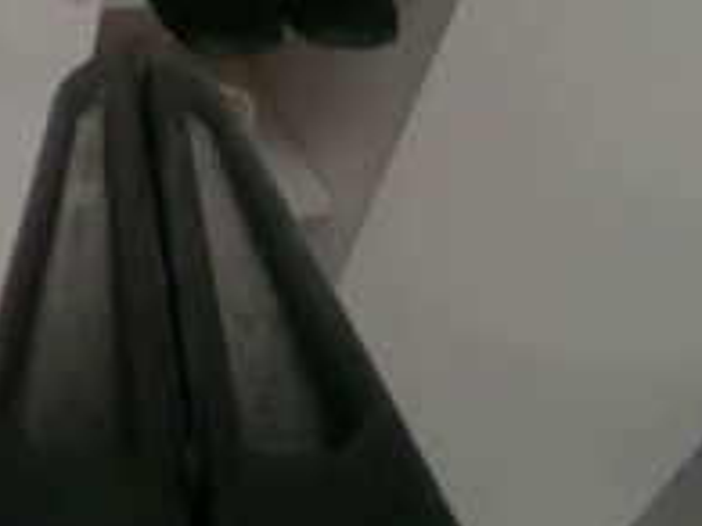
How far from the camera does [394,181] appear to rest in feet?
2.973

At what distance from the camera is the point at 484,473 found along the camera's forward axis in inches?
40.75

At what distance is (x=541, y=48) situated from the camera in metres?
0.791

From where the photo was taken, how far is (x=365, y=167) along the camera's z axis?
95.6 centimetres

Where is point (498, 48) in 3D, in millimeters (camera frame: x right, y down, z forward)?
(91, -140, 804)

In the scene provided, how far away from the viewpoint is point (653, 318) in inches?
34.41

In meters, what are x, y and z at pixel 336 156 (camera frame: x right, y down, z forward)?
(-0.015, -0.088, 1.001)

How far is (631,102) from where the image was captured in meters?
0.785

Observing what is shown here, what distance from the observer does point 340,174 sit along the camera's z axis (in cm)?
99.4

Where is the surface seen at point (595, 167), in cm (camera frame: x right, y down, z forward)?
(15.1, -6.4, 82.5)

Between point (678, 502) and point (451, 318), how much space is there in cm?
59.2

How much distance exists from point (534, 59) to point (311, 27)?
0.145m

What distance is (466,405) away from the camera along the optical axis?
0.999 metres

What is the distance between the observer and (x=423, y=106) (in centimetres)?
86.5
